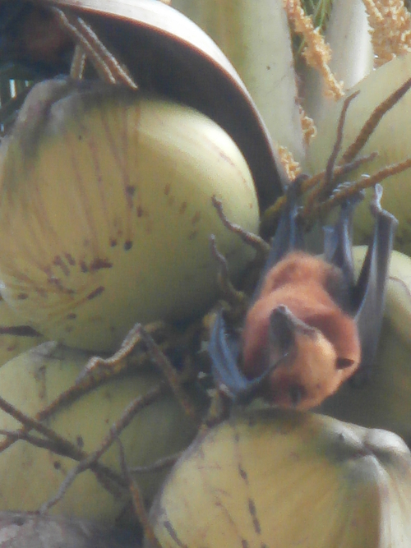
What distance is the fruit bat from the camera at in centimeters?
97.4
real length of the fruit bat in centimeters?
22.0
